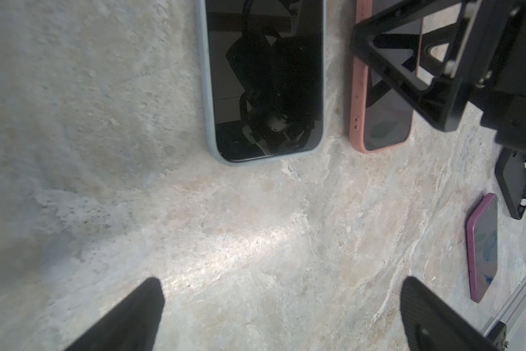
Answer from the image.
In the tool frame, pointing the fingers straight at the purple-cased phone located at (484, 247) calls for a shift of 28 centimetres right and 18 centimetres down.
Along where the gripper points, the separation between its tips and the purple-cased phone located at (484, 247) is 18 centimetres.
